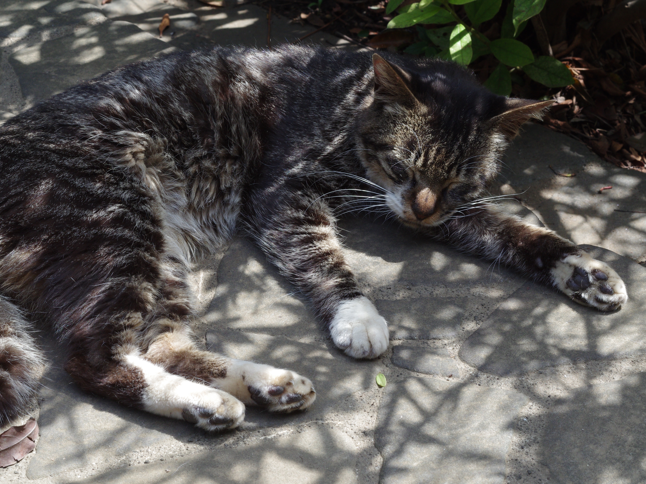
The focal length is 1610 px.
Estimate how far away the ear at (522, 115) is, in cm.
119.2
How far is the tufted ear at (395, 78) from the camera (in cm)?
117.8
